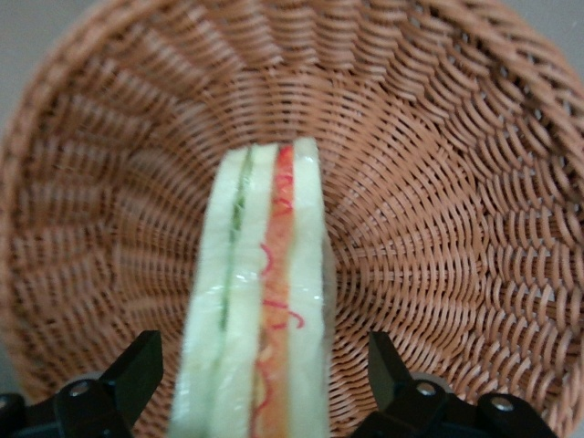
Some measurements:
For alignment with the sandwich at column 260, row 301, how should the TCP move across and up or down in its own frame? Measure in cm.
Relative to where the gripper currently aims, the sandwich at column 260, row 301 lies 0.0 cm left and 3.0 cm up.

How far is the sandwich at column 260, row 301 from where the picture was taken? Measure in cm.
The sandwich at column 260, row 301 lies at roughly 12.7 cm from the camera.

